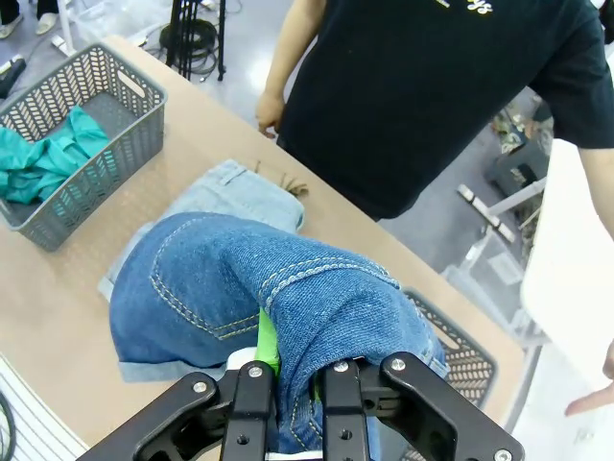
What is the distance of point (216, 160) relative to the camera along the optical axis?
0.584 m

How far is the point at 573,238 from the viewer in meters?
0.869

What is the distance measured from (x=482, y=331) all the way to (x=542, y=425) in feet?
4.449

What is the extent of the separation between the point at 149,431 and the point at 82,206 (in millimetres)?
487

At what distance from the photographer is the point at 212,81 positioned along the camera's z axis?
5.637 feet

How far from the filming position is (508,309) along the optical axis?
1.771m

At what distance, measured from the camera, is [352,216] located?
0.624 m

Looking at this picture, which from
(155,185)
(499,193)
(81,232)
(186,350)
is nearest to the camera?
(186,350)

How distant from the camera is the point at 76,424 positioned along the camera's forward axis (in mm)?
375

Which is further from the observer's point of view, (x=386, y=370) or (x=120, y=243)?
(x=120, y=243)

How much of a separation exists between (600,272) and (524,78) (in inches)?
35.39

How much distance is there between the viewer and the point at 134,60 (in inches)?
23.83

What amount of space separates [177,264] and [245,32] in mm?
2231

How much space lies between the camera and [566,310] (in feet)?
2.465

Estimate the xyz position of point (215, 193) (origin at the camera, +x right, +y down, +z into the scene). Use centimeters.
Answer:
(-13.7, -7.0, 50.6)

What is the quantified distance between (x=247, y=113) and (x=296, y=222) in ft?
4.467

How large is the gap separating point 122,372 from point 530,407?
2049 mm

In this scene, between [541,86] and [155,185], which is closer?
[541,86]

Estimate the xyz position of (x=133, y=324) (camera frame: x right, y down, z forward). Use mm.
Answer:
(-115, 56, 207)

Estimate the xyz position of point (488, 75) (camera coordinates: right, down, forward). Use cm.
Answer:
(25.8, -23.4, 41.0)

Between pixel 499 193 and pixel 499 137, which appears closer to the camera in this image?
pixel 499 193

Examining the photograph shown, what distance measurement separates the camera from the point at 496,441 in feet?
0.216

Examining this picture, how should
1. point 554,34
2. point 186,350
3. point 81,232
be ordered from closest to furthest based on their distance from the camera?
point 186,350 < point 554,34 < point 81,232
